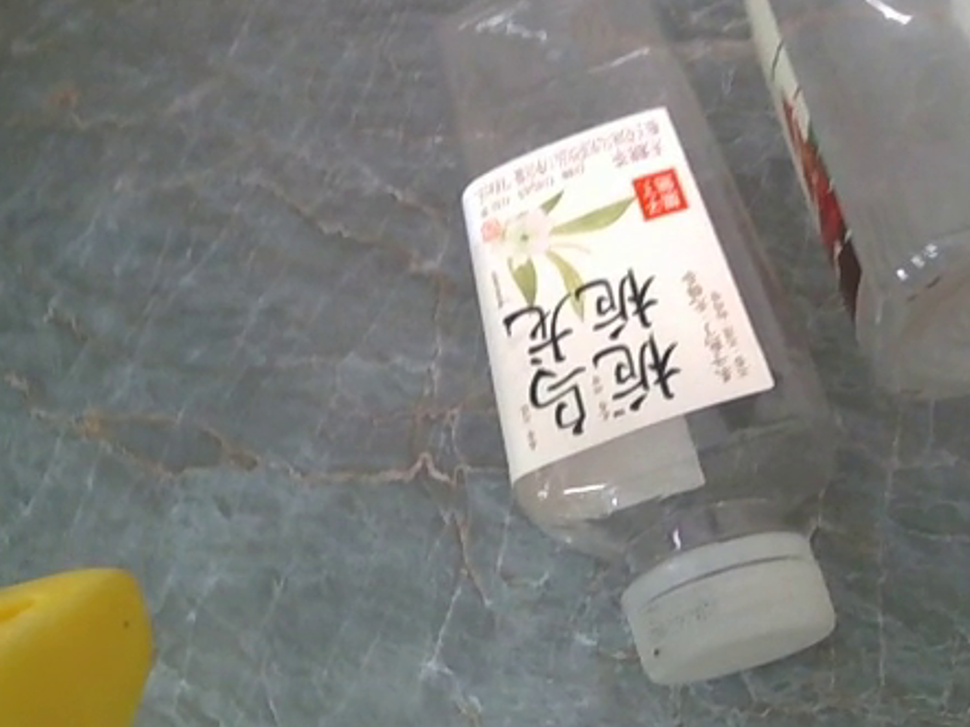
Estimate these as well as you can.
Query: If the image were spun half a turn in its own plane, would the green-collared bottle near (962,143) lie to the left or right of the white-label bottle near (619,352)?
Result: Left
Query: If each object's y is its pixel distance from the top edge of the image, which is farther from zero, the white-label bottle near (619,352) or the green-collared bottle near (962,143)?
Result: The white-label bottle
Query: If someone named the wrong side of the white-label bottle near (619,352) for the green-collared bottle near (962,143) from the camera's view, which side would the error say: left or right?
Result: Left
